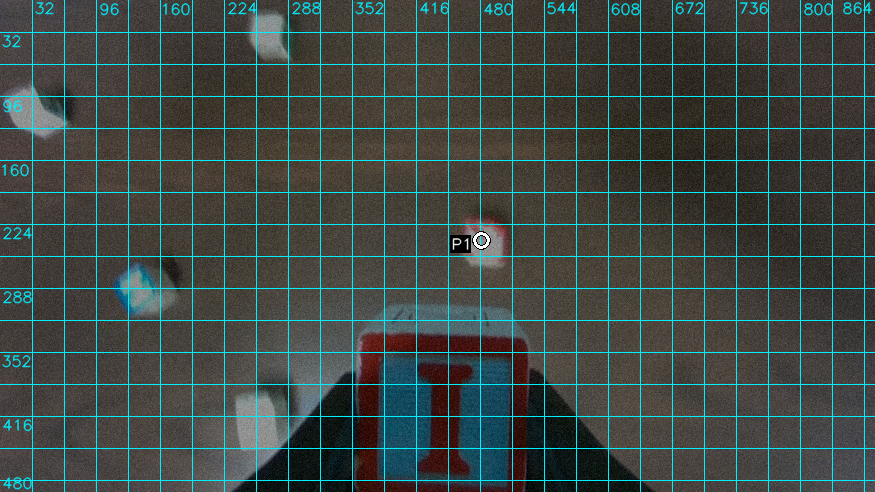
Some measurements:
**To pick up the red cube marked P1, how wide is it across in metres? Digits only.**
0.037

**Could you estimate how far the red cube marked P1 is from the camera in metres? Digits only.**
0.362

